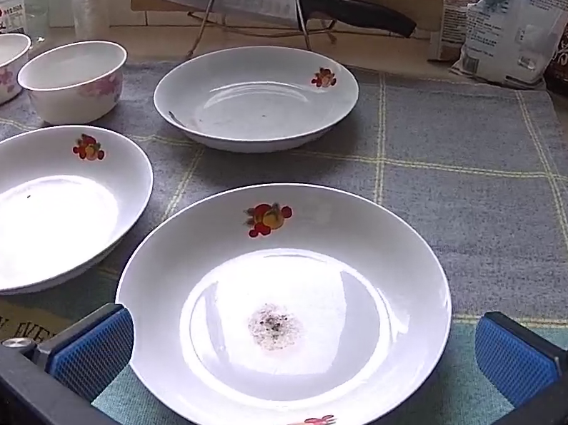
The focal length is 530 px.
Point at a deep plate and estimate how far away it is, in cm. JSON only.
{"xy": [258, 98], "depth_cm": 49.3}
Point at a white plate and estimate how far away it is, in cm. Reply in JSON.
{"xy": [290, 310], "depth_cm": 29.3}
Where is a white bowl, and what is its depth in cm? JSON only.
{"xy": [92, 91], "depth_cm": 43.1}
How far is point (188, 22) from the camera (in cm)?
66.7
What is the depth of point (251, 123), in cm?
45.7
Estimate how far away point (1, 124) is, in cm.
46.0
